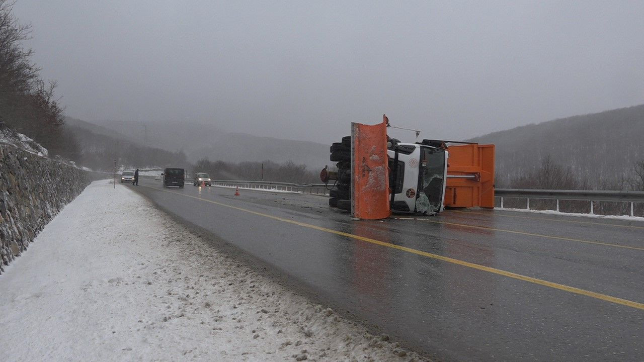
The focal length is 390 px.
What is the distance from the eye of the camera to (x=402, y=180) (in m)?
12.1

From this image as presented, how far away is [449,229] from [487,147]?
770cm

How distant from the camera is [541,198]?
51.4 feet

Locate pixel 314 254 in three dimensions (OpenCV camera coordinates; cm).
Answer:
(-12, 124, 654)

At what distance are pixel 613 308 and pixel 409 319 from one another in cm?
195

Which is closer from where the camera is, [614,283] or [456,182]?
[614,283]

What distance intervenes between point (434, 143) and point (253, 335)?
11444 millimetres

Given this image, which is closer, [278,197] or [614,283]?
[614,283]

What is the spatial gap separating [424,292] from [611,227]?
8.35m

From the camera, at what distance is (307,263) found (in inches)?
233

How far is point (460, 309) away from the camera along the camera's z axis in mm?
3775

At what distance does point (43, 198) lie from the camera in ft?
33.3

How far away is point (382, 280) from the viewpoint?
4906 mm

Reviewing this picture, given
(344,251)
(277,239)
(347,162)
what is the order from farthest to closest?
(347,162) > (277,239) > (344,251)

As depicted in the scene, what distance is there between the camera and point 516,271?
5.11 m

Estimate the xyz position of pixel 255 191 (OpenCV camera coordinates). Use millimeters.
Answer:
(-6049, 982, 35312)

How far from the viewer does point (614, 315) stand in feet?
11.5

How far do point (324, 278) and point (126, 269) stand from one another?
3028 mm

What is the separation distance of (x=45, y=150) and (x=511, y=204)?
30.8m

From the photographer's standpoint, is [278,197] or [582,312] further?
[278,197]

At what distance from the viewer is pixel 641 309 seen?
3.61 metres

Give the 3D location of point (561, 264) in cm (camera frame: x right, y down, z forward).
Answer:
(335, 117, 546)

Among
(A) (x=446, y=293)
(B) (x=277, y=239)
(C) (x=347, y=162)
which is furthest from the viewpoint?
(C) (x=347, y=162)
